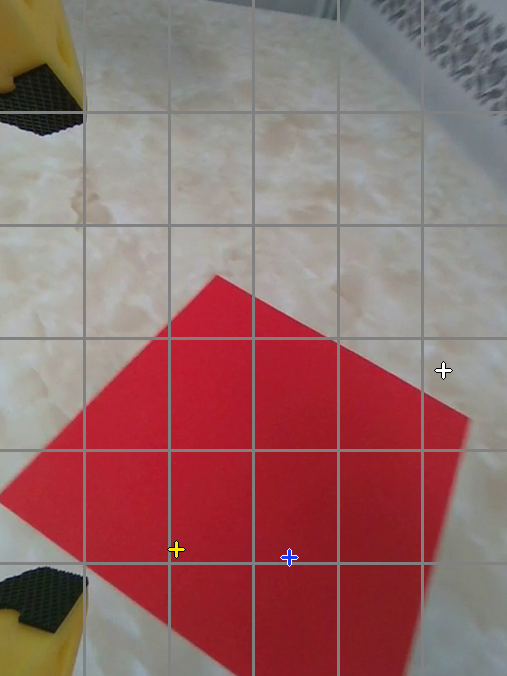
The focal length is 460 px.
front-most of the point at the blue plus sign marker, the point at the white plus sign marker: point at the blue plus sign marker
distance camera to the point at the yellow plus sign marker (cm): 20.2
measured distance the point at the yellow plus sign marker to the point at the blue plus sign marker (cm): 5.3
